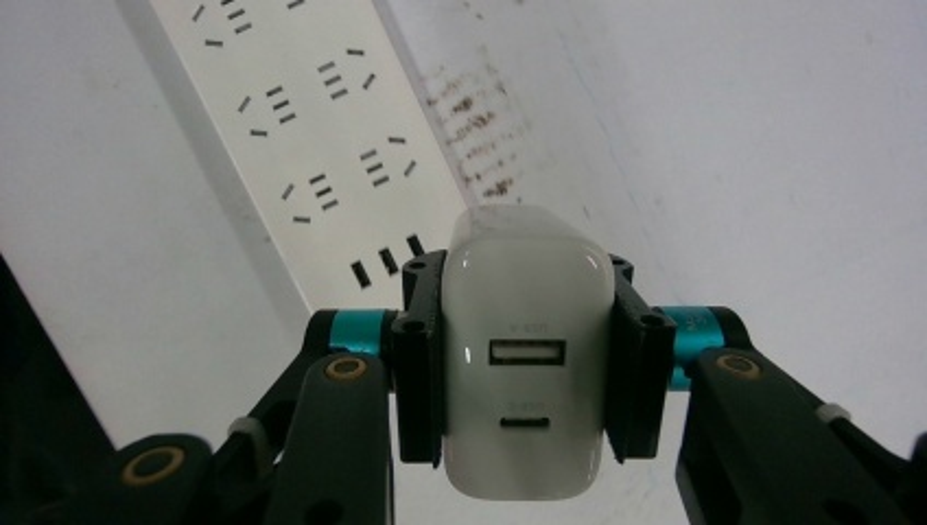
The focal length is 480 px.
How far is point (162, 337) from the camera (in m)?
0.243
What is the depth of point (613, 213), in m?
0.249
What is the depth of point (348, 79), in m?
0.208
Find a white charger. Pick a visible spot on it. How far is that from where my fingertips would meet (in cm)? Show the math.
Where the fingertips would meet: at (500, 289), depth ≈ 11.2 cm
White charger: at (530, 276), depth ≈ 8.3 cm
Forward = object depth - fingertip depth = 8.3 - 11.2 = -2.9 cm
Right of the fingertips ≈ 0.3 cm
Down from the fingertips ≈ -0.4 cm
Distance = sqrt(forward^2 + right^2 + down^2) = sqrt((-2.9)^2 + 0.3^2 + (-0.4)^2) = 2.9 cm
